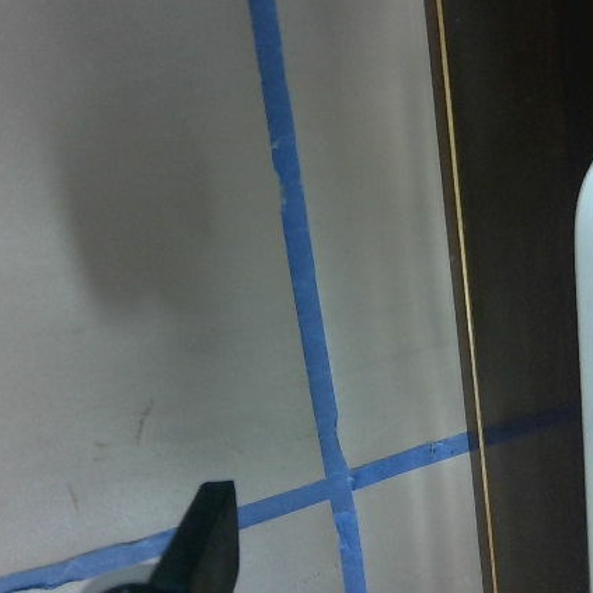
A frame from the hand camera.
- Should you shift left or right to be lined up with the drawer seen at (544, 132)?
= right
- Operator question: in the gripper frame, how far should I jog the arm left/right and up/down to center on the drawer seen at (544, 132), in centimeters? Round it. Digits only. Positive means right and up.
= (4, 9)
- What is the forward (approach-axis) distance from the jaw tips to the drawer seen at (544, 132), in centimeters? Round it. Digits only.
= 5
